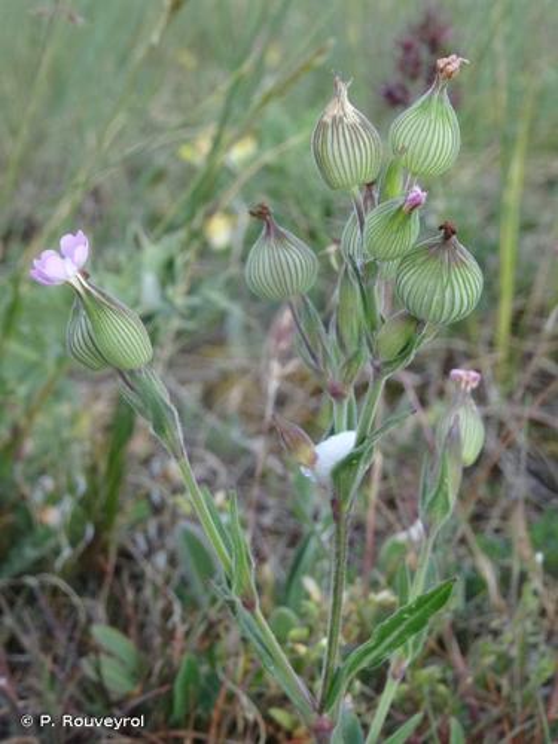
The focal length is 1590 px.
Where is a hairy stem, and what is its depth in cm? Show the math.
Location: (256, 613)
Opposite edges: (179, 462), (310, 720)
Apparent span = sqrt((310 - 179)^2 + (720 - 462)^2) = 289 px
Real span ≈ 4.1 cm
Depth = focal length * real span / apparent span = 1590 * 4.1 / 289 = 22.6 cm
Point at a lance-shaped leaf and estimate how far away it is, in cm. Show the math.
Location: (389, 637)
Opposite edges: (326, 704), (453, 581)
Apparent span = sqrt((453 - 326)^2 + (704 - 581)^2) = 177 px
Real span ≈ 2.5 cm
Depth = focal length * real span / apparent span = 1590 * 2.5 / 177 = 22.5 cm
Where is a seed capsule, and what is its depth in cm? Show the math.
Location: (429, 127)
Opposite edges: (415, 174), (451, 55)
Apparent span = sqrt((451 - 415)^2 + (174 - 55)^2) = 124 px
Real span ≈ 1.7 cm
Depth = focal length * real span / apparent span = 1590 * 1.7 / 124 = 21.8 cm
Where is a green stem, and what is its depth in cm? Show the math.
Location: (341, 543)
Opposite edges: (320, 710), (380, 377)
Apparent span = sqrt((380 - 320)^2 + (710 - 377)^2) = 338 px
Real span ≈ 4.8 cm
Depth = focal length * real span / apparent span = 1590 * 4.8 / 338 = 22.6 cm
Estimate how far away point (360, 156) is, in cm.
21.8
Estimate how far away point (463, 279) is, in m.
0.212
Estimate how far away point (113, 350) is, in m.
0.214
